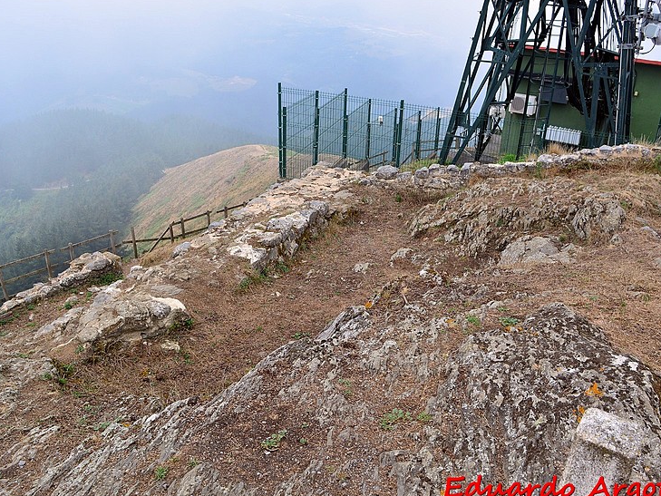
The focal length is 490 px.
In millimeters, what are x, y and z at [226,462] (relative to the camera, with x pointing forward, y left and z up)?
(5876, 1237, -2550)

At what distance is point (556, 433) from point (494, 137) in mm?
21481

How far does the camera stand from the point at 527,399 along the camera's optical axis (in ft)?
17.7

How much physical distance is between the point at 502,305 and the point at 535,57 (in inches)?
707

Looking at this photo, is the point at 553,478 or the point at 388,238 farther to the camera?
the point at 388,238

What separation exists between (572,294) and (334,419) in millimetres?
4123

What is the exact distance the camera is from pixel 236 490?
5518mm

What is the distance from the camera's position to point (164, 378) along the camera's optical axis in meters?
8.60

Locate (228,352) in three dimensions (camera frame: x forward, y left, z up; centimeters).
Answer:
(935, 192, -197)

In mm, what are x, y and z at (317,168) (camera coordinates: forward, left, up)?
(20350, 524, 3308)

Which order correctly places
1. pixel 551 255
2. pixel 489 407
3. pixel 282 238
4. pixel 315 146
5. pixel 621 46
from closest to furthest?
pixel 489 407 → pixel 551 255 → pixel 282 238 → pixel 621 46 → pixel 315 146

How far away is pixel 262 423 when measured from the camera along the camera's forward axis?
21.0 ft

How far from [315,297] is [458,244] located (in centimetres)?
404

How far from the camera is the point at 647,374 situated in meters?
5.14

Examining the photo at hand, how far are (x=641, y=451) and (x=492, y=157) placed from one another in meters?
19.4

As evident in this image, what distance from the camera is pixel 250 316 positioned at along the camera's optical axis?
1063 centimetres

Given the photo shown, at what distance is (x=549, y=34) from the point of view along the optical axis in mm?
19820

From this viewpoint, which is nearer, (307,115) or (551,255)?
(551,255)

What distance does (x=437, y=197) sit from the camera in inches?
649

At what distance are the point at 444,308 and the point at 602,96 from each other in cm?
1745

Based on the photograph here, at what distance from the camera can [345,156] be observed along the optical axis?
856 inches

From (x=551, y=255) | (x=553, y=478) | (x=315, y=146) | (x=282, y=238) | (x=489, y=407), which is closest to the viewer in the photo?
(x=553, y=478)

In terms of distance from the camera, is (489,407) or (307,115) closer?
(489,407)
